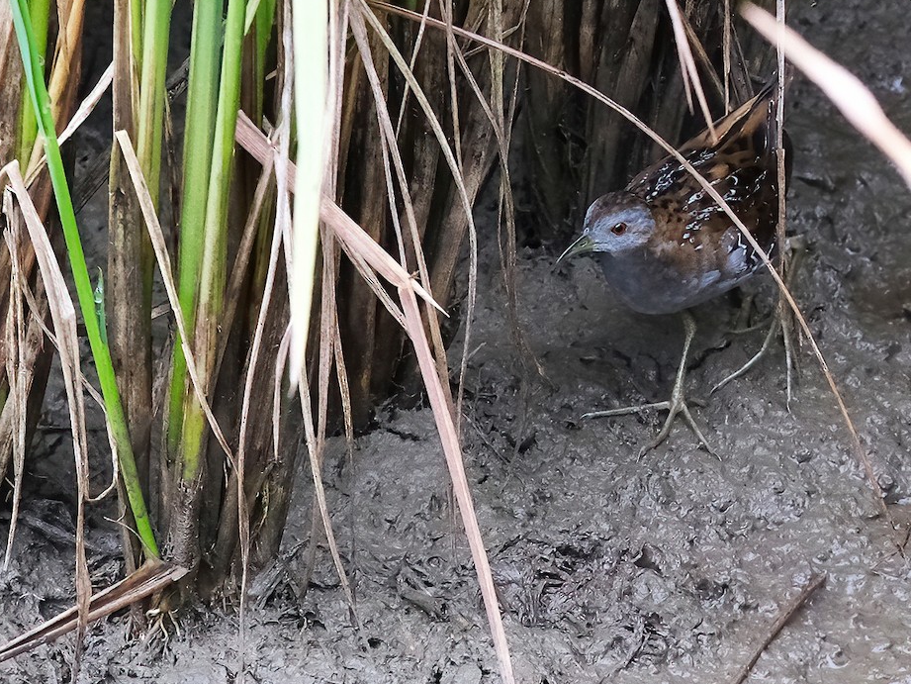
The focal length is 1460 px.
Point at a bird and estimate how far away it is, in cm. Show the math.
Location: (692, 231)
Edge pixels: (596, 416), (774, 81)
Size in the image = √((774 - 596)² + (416 - 81)²) = 379 px
True size ≈ 14.0 cm
Depth = focal length · true size / size in the image = 1460 · 14.0 / 379 = 53.9 cm
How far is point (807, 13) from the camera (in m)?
0.58
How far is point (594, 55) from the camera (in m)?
0.52
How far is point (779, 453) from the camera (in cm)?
50.1
